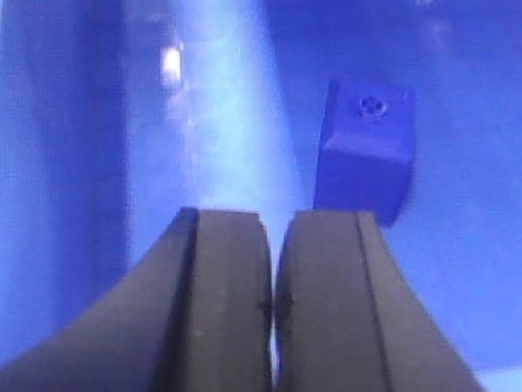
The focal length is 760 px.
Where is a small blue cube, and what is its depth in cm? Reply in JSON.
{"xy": [365, 170], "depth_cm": 36.7}
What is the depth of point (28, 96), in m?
0.312
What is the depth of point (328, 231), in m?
0.112
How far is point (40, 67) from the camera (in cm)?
33.7
